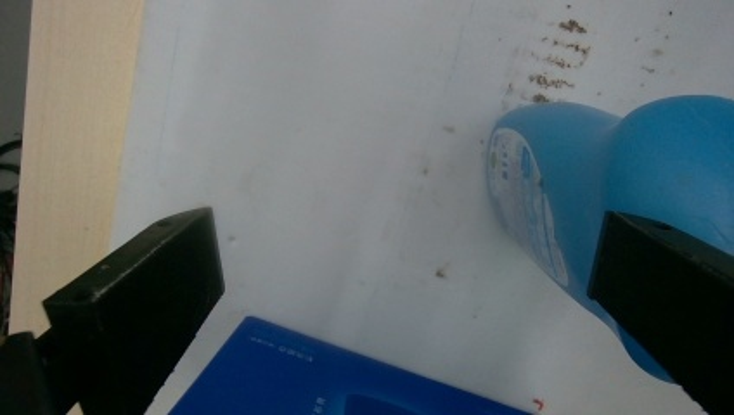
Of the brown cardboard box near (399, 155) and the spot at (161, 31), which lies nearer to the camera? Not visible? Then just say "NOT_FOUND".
NOT_FOUND
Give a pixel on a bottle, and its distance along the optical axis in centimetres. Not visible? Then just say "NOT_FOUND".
(591, 197), 9.5 cm
